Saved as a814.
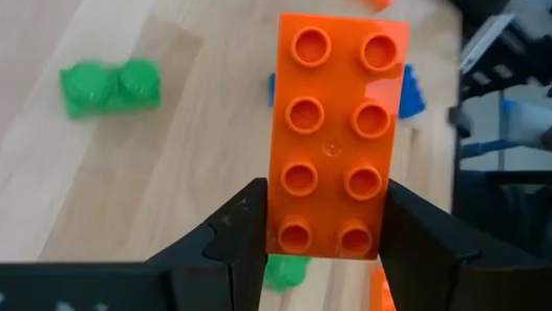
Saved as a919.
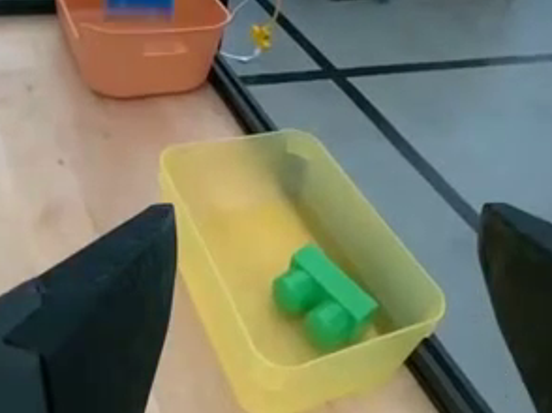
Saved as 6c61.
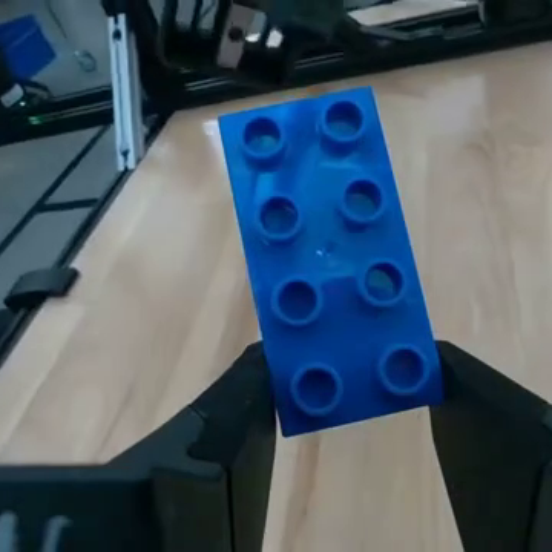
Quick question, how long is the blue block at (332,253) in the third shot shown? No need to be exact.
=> Best guess, 6 cm.
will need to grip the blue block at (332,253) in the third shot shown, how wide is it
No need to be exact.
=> I'd estimate 3 cm.
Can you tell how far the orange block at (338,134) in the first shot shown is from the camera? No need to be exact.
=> It's 9 cm away.
